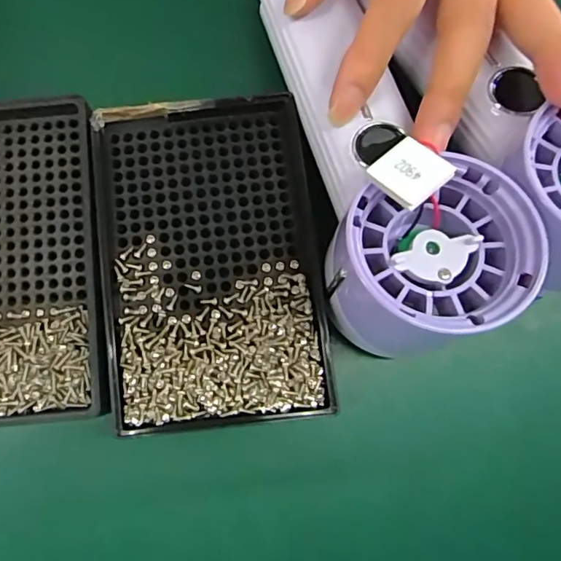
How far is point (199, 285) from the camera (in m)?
0.202
